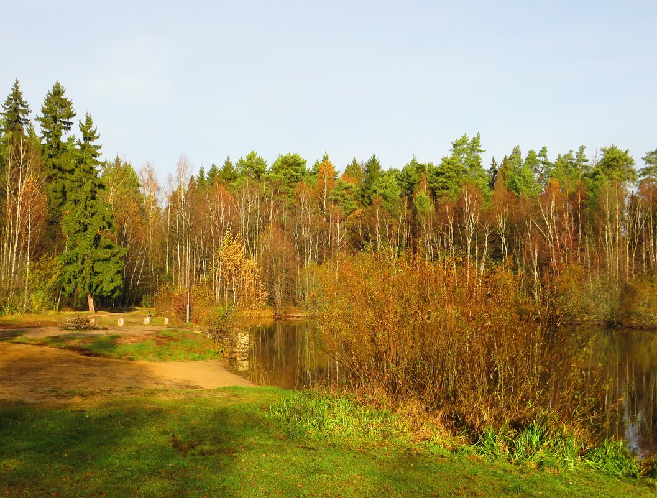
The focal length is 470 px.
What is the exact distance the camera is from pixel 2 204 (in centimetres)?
3575

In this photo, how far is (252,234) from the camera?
54.7 metres

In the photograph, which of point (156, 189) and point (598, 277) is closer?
point (598, 277)

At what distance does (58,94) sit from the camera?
140ft

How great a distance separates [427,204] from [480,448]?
45.1 meters

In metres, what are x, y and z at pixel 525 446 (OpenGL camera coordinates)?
(3.87, -3.88, -9.23)

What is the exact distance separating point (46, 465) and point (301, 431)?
195 inches

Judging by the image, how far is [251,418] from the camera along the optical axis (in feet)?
37.7

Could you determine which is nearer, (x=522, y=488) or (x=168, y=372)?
(x=522, y=488)

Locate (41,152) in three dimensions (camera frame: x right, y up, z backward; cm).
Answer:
(-2552, 864, -4181)

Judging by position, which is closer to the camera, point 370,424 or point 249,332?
point 370,424

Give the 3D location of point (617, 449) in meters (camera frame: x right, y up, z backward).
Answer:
(5.90, -4.10, -9.59)

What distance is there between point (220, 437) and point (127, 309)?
39904 mm

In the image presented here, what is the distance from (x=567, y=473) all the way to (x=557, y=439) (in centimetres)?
134

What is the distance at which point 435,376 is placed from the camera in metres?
11.3

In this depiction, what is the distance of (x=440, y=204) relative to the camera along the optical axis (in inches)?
2213

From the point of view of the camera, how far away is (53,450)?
26.8ft

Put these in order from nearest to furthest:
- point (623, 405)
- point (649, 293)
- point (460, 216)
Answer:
point (623, 405) < point (649, 293) < point (460, 216)

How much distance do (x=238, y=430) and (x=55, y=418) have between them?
12.6ft

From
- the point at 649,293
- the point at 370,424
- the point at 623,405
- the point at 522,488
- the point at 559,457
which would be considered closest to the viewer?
the point at 522,488

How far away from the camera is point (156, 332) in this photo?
1024 inches

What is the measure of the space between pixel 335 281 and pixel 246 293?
29142 millimetres

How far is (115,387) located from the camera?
14.3m
